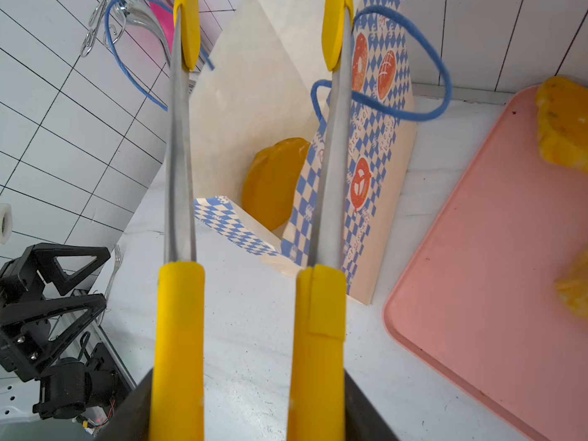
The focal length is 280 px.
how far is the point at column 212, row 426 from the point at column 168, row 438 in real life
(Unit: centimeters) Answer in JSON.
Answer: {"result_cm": 49.1}
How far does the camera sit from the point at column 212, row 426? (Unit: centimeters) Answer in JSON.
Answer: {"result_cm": 45.2}
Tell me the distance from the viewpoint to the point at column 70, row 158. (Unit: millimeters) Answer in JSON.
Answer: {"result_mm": 595}
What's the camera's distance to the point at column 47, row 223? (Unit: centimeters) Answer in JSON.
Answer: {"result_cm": 59.6}
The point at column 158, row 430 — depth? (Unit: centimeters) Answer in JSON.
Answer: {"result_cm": 6.1}
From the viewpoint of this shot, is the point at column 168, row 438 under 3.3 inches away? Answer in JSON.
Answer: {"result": true}
